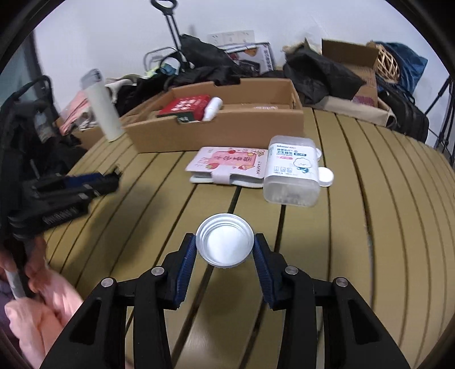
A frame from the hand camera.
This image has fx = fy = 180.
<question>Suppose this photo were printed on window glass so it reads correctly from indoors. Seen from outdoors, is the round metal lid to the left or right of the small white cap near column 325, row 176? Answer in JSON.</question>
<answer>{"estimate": "right"}</answer>
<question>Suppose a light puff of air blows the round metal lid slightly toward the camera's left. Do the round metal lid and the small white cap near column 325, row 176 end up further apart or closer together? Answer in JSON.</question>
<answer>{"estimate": "further apart"}</answer>
